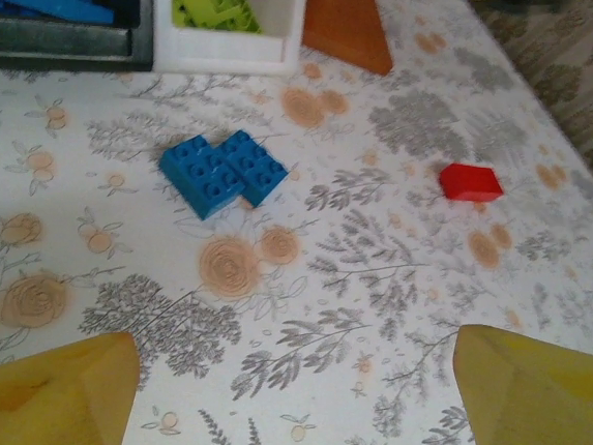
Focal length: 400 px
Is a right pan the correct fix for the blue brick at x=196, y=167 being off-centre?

no

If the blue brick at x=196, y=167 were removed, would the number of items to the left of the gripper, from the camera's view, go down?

yes

